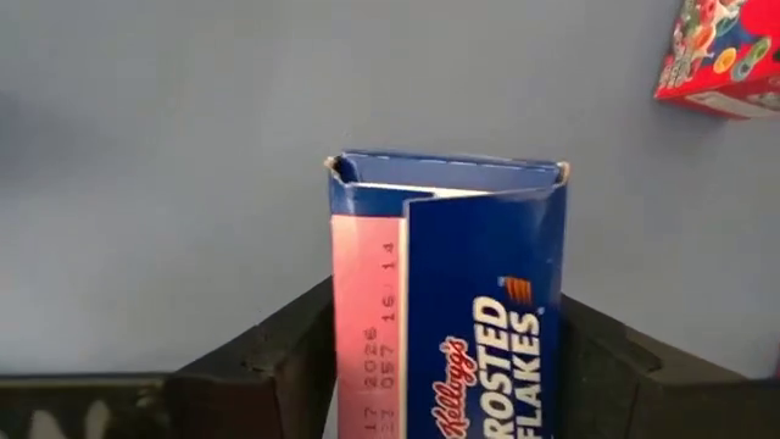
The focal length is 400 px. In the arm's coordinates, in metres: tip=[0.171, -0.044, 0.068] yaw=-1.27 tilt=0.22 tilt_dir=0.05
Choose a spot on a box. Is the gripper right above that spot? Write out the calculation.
Box: at (447, 223)
Spot straight below the gripper: (429, 292)
Offset right in the image ≈ -0.004 m
Offset up in the image ≈ 0.024 m
Image right, in the arm's axes = (cos(yaw), sin(yaw)) = (cos(-1.27), sin(-1.27)) = (0.296, -0.955)
Image up, in the arm's axes = (-sin(yaw), cos(yaw)) = (0.955, 0.296)
Move = offset right × image right + offset up × image up = -0.004 × (0.296, -0.955) + 0.024 × (0.955, 0.296) = (0.022, 0.011) m
New position = tip + move = (0.171, -0.044) + (0.022, 0.011) = (0.193, -0.033) m
Distance to move = √(0.022² + 0.011²) = 0.025 m
Lined up (within 0.02 m)? 0.025 ≥ 0.02, so no
